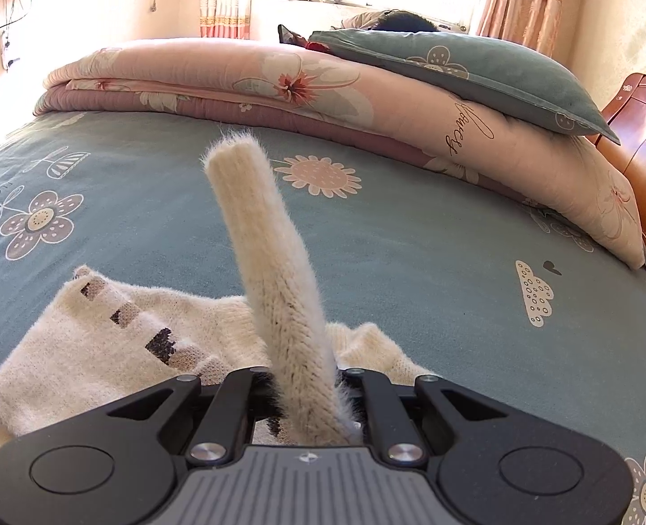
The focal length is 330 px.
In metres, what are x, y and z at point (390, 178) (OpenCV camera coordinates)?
(0.126, -0.158, 0.603)

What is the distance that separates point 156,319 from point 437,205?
1.557ft

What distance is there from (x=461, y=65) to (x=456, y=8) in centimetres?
172.6

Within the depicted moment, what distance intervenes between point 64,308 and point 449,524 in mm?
338

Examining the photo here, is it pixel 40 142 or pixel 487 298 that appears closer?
pixel 487 298

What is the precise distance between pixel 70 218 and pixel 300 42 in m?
0.712

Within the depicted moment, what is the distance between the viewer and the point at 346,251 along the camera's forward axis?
0.415m

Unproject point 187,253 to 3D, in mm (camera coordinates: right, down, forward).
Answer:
(-157, -11, 365)

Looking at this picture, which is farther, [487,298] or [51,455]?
[487,298]

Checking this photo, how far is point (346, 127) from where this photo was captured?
25.77 inches

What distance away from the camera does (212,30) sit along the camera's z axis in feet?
6.025

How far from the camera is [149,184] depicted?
469mm

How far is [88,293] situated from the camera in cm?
26.2

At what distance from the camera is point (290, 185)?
51.2cm

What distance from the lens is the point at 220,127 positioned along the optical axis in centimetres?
68.0

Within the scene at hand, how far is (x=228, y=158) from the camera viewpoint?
0.110 meters

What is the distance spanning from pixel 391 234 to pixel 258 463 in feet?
1.406

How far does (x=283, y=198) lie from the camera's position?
0.482 meters

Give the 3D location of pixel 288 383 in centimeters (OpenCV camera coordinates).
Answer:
(-1.0, 3.5, 9.2)

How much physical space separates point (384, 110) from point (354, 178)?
156mm

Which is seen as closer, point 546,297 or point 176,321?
point 176,321

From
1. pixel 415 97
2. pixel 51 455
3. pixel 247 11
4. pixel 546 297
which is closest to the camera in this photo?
pixel 51 455

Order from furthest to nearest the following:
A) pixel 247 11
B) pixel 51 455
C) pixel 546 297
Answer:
pixel 247 11, pixel 546 297, pixel 51 455
